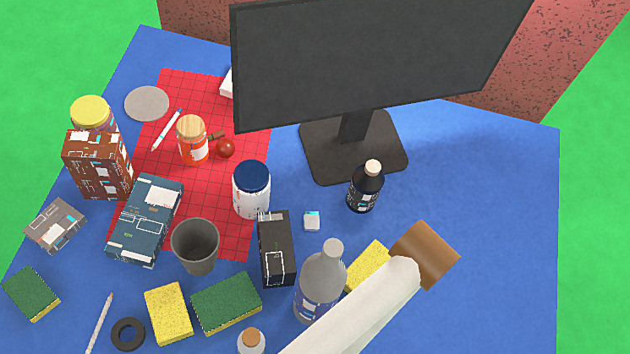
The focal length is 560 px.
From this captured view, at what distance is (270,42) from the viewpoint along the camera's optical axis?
876 mm

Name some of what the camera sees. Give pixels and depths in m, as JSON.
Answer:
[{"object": "cup", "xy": [196, 245], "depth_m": 1.088}, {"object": "pen", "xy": [99, 325], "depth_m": 1.004}, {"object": "box", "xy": [145, 220], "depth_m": 1.079}, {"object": "coaster", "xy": [146, 104], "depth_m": 1.248}]

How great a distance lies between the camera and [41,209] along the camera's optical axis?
3.634 ft

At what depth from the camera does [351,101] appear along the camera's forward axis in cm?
108.7

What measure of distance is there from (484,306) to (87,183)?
0.806 metres

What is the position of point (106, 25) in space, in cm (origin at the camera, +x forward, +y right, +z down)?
(254.2, -94.7, -68.9)

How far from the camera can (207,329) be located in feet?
3.249

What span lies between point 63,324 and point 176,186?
326 millimetres

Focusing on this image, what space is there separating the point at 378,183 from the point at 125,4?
6.586 feet

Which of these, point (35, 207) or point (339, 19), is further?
point (35, 207)

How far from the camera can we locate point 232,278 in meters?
1.040

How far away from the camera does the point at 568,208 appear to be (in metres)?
2.322

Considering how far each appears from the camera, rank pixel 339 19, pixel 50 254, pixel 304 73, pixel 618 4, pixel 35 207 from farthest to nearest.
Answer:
pixel 35 207, pixel 618 4, pixel 50 254, pixel 304 73, pixel 339 19

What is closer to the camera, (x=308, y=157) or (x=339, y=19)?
(x=339, y=19)

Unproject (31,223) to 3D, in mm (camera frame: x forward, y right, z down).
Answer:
(1062, -540, 89)

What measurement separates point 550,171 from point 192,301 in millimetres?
836

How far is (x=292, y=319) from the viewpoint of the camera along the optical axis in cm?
105.3

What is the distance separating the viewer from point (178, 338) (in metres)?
0.994
